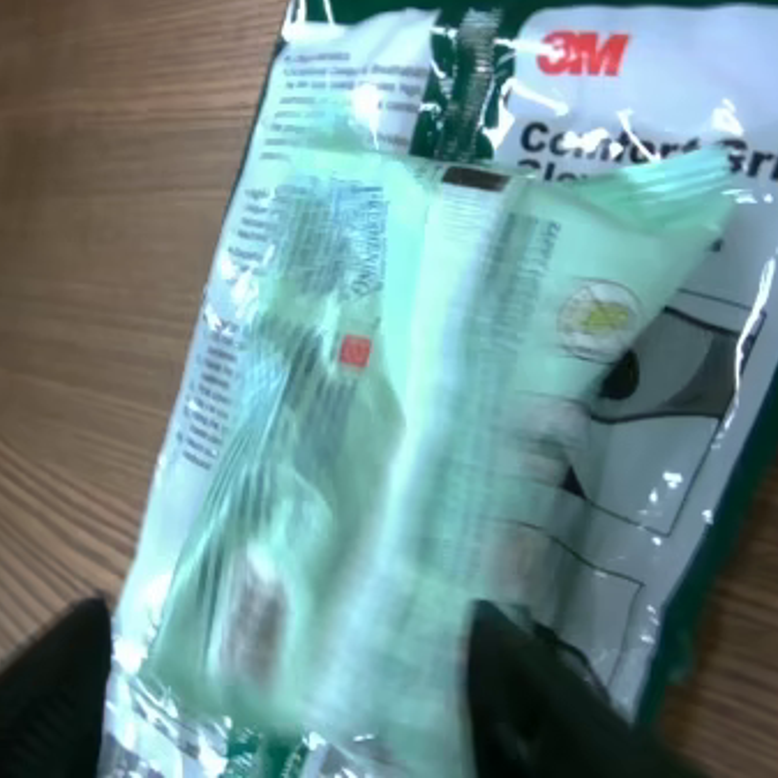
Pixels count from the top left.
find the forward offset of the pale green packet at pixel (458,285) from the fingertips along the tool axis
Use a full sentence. The forward offset of the pale green packet at pixel (458,285) from the gripper's fingertips along the tool axis is 0.040 metres.
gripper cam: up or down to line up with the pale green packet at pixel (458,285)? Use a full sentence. Per the wrist feed, pointing the jaws at the pale green packet at pixel (458,285) needs a move up.
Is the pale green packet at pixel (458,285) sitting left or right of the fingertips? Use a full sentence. The lateral correction needed for the pale green packet at pixel (458,285) is to the right.
